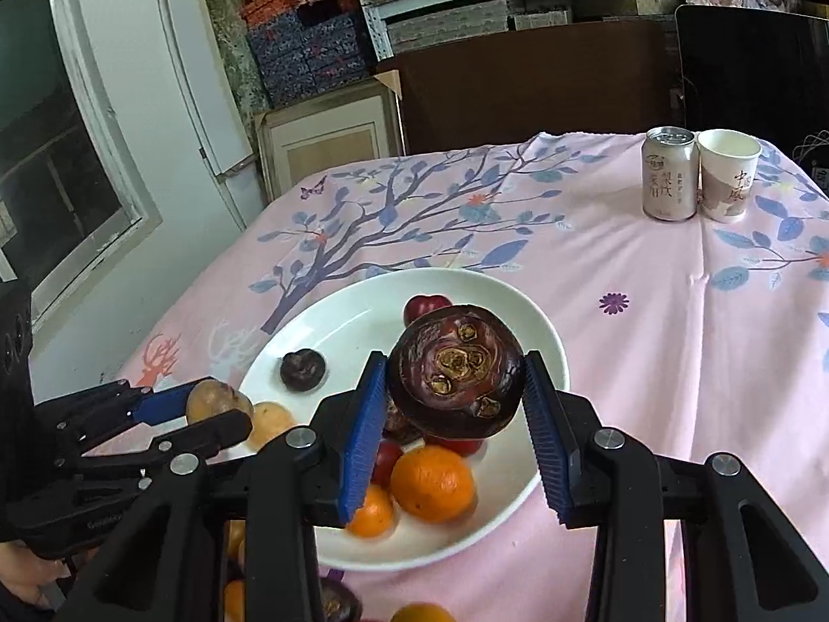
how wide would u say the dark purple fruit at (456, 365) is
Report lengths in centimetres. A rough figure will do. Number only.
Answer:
4
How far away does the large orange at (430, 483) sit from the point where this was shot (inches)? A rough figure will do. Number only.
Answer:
7
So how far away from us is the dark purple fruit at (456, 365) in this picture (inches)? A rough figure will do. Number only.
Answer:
4
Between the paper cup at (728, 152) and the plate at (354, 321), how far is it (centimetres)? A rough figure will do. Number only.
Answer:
41
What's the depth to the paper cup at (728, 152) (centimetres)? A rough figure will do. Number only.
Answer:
34
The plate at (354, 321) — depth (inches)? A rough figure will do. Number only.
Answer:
14
